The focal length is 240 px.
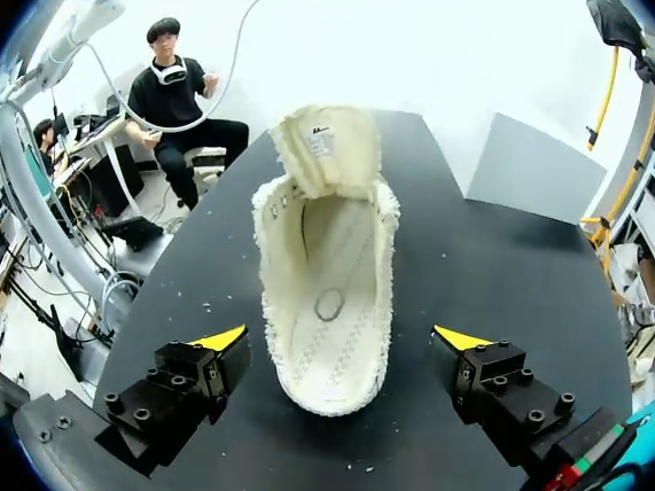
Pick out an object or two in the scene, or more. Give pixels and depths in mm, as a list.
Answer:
- tongue [327, 147]: 192 mm

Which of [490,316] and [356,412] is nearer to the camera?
[356,412]

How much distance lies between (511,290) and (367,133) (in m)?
0.220

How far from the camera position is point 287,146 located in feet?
0.542

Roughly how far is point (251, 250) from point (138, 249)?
919 mm

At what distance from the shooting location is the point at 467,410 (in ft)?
0.202

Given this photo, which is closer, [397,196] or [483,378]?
[483,378]

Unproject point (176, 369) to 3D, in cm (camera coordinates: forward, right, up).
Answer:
(6.4, -5.3, -4.3)

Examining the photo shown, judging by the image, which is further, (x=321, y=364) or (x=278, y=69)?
(x=278, y=69)

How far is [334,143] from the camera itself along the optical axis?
188 mm

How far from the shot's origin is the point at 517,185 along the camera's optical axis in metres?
0.270

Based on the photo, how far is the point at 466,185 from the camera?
307 millimetres

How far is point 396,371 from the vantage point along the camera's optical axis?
0.541ft

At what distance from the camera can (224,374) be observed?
8.0 centimetres

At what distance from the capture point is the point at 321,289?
207 millimetres

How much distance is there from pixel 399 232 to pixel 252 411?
0.230 m

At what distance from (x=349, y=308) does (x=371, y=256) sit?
60mm

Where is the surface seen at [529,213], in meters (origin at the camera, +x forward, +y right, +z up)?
(0.294, 0.330, 0.053)
